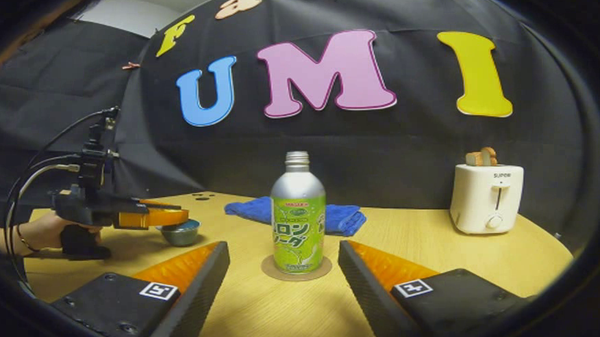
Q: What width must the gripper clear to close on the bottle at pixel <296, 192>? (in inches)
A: 2.6 inches
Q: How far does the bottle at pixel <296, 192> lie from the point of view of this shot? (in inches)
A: Close to 9.9 inches.
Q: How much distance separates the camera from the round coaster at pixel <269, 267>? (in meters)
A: 0.296 meters, roughly.
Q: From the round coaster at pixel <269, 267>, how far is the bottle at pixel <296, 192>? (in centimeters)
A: That's roughly 15.1 centimeters.
